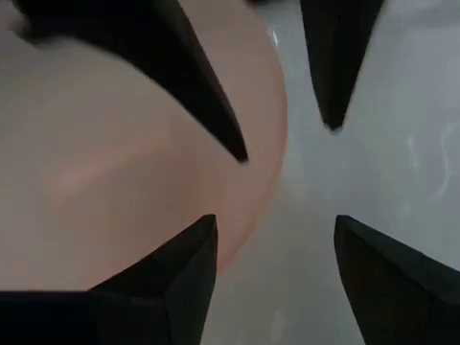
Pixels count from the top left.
<question>left or right of the jaws: the bowl at <61, 172></question>
<answer>Left</answer>
<question>4.2cm forward along the gripper axis — would that still leave it short of the bowl at <61, 172>? (yes/no)</question>
<answer>Yes</answer>
